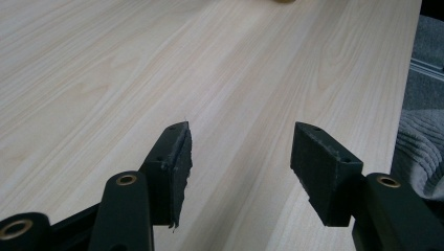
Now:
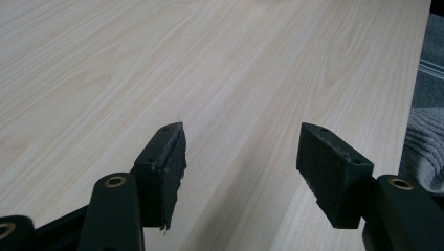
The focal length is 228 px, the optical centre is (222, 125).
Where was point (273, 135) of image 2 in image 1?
[267, 141]
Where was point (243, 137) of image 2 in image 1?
[237, 143]
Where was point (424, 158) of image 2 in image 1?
[417, 163]
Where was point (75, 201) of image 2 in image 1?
[73, 209]
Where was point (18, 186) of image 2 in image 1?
[17, 196]
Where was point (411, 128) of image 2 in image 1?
[403, 132]
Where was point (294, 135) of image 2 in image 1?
[287, 140]
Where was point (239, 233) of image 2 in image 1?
[233, 238]
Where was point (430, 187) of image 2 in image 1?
[423, 192]
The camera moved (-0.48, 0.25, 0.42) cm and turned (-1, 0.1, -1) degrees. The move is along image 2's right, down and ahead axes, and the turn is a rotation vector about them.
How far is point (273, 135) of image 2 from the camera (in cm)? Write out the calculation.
In image 1: (267, 141)
Lens distortion: small
With the camera's turn undone = (267, 141) rotated by (1, -0.1, 1) degrees = (266, 138)
Disparity in x = 266 - 273 = -7 px, too small to triangulate
Estimated depth: about 17.5 cm
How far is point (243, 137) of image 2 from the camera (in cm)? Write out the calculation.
In image 1: (237, 143)
Lens distortion: small
With the camera's turn undone = (237, 143) rotated by (1, -0.1, 1) degrees = (236, 139)
Disparity in x = 236 - 243 = -7 px, too small to triangulate
Estimated depth: about 17.4 cm
